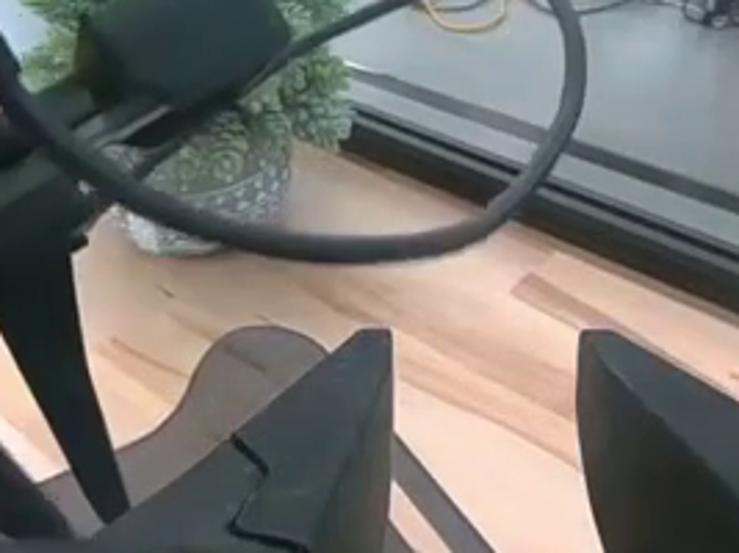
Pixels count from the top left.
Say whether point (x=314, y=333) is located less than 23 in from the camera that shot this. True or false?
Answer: true
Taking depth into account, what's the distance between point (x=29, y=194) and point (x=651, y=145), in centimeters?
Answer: 213.5 cm
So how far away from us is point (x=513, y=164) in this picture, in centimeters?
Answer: 44.3 cm
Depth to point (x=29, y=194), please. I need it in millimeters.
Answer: 182 mm
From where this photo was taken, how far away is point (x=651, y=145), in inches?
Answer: 84.8 in
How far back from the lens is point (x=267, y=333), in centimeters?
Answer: 37.7 cm
